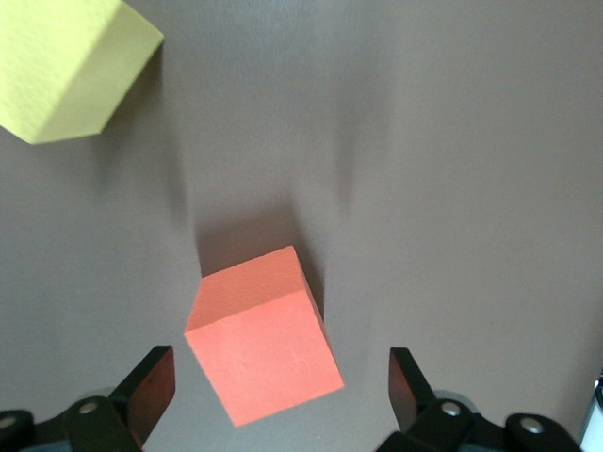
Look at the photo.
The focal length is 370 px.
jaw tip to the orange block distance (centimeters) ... 1.6
